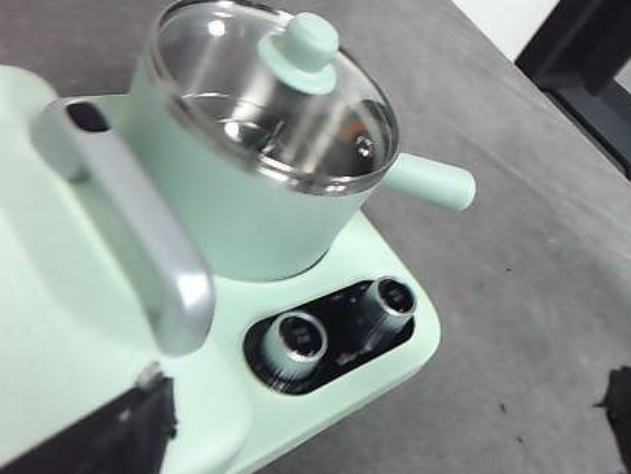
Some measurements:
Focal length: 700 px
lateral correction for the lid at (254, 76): 8.0 centimeters left
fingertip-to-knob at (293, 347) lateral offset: 5.6 centimeters left
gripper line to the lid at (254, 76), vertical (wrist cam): 0.9 centimeters up
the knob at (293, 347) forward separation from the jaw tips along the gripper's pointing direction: 23.4 centimeters
